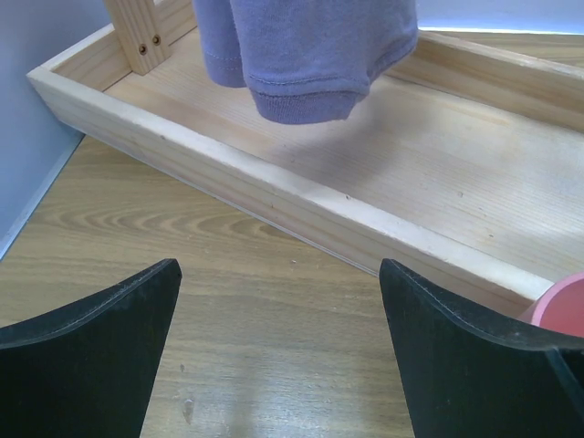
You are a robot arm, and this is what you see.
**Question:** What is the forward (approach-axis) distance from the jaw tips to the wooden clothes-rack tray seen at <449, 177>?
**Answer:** Around 5.4 in forward.

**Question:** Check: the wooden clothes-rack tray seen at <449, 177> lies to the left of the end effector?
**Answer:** No

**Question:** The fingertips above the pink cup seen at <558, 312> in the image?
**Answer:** Yes.

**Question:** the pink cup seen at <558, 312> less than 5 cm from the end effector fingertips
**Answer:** No

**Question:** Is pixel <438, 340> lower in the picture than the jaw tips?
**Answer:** Yes.

